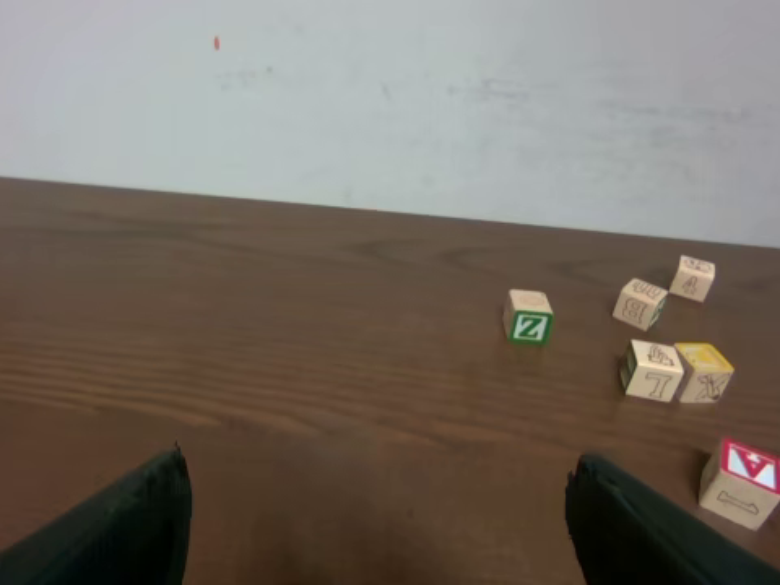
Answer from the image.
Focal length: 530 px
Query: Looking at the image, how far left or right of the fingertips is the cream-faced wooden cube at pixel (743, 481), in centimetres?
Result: Right by 19.1cm
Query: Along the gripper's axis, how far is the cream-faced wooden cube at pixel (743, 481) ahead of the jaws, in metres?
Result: 0.133m
